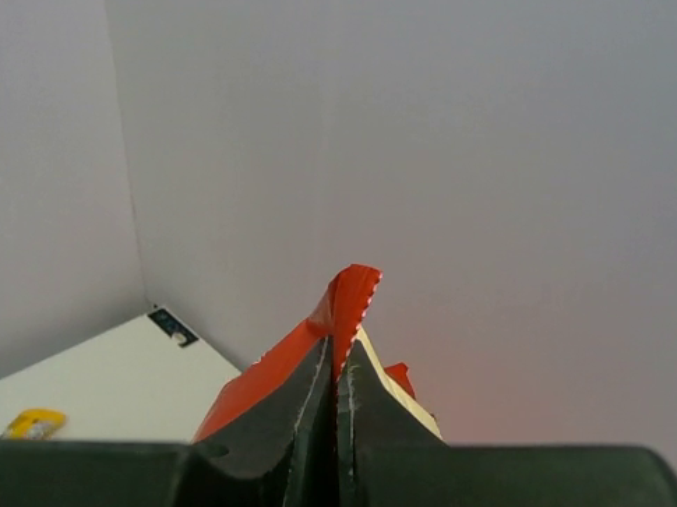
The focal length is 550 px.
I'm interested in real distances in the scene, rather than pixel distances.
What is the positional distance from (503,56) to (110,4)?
0.56 m

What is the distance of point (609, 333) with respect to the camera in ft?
1.43

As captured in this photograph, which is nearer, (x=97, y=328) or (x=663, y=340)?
(x=663, y=340)

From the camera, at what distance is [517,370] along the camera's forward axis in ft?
1.68

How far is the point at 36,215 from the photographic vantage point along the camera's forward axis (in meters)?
0.80

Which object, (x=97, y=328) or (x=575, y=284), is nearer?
(x=575, y=284)

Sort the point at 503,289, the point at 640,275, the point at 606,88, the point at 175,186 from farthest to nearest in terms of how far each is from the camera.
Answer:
the point at 175,186 > the point at 503,289 > the point at 640,275 > the point at 606,88

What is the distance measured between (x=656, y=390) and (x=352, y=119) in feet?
1.20

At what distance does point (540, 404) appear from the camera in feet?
1.66

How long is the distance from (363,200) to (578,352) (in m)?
0.26

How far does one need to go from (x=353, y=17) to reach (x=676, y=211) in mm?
318

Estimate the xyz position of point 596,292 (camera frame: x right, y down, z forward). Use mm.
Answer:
(211, 32, 434)

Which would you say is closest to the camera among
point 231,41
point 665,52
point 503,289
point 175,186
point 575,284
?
point 665,52

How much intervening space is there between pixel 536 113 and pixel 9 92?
643mm

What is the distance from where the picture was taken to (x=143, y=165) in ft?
2.79

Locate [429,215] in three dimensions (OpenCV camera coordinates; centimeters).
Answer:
(8.8, -3.6, 52.7)

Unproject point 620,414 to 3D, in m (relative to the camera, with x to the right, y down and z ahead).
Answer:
(0.243, 0.138, 0.451)

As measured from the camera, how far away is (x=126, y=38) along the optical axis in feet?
2.47

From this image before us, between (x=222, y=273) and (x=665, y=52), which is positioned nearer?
(x=665, y=52)

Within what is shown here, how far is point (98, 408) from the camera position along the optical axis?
794 mm

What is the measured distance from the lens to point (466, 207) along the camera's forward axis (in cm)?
49.4

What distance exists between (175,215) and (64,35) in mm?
271

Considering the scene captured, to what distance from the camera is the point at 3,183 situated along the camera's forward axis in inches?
29.63
